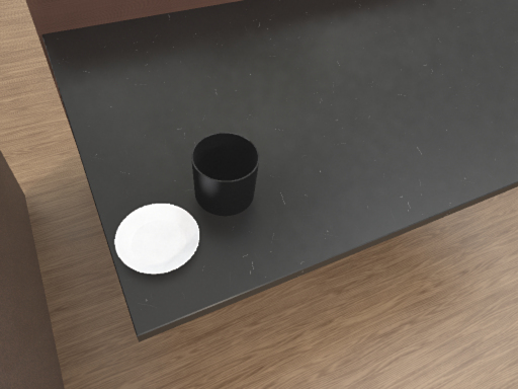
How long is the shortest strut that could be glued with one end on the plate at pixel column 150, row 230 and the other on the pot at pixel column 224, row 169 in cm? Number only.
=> 3.8
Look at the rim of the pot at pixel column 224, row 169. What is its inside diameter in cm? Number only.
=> 12.9
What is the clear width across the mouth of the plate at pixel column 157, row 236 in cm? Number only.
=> 15.8
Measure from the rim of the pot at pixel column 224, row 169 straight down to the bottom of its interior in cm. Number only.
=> 10.8
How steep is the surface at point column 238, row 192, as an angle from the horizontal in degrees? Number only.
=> 88
